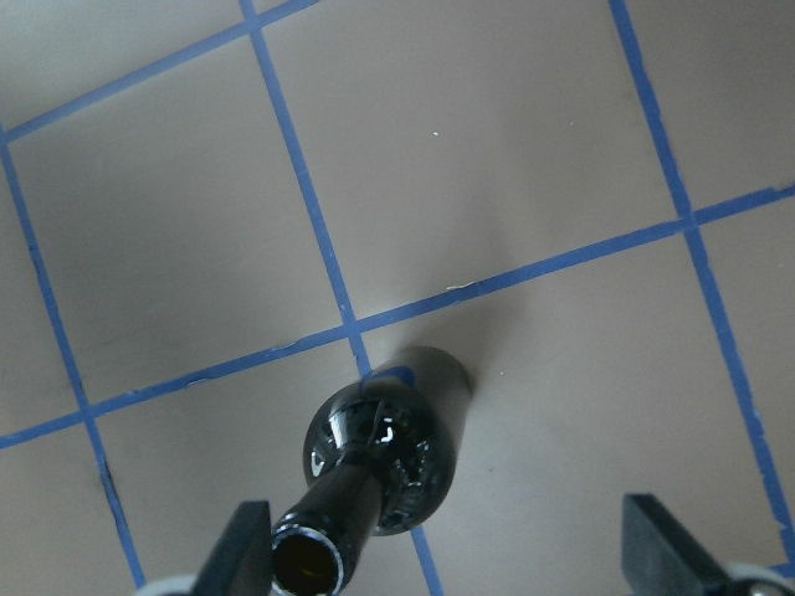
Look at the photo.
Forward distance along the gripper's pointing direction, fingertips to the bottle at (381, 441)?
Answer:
3.6in
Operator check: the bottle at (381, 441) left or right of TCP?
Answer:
left
